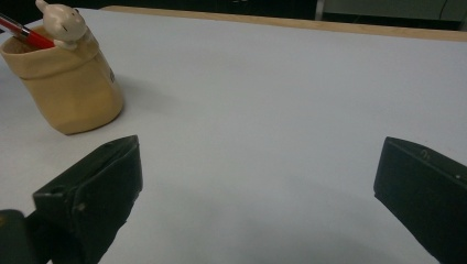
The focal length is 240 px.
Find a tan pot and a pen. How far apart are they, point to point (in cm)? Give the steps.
Tan pot: at (67, 77), depth ~ 19.2 cm
Pen: at (13, 29), depth ~ 20.1 cm
Gap in the image plane ~ 6.7 cm
Depth gap = 20.1 - 19.2 = 0.9 cm
Total distance = sqrt(gap in the image plane**2 + depth gap**2) = sqrt(6.7**2 + 0.9**2) = 6.8 cm
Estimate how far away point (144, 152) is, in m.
0.200
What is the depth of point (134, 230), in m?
0.150
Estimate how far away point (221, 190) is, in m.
0.167
